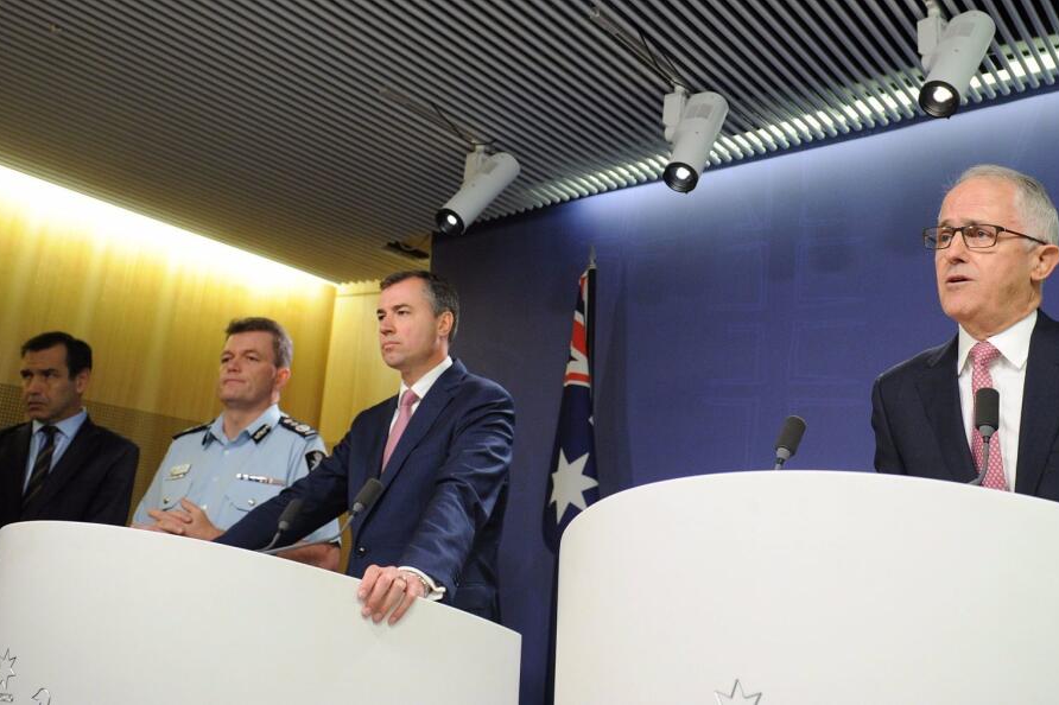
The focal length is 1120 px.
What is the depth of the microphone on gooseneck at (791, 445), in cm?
168.5
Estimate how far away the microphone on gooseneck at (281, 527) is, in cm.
255.5
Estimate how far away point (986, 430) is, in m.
1.726
